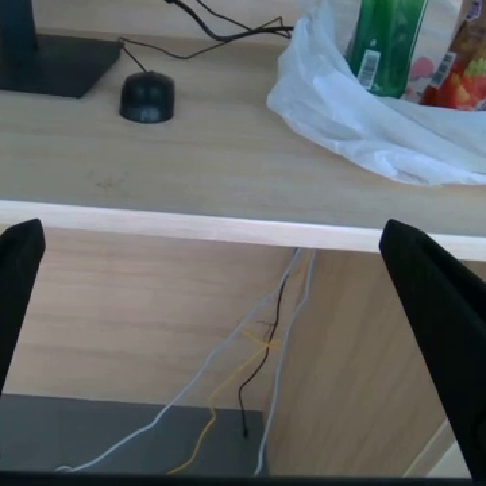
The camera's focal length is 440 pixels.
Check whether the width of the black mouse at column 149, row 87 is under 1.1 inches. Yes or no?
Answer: No
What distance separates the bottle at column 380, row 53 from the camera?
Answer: Roughly 41.0 centimeters
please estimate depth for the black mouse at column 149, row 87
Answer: Roughly 39.2 centimeters
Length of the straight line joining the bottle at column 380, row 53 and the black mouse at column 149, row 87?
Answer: Roughly 22.1 centimeters
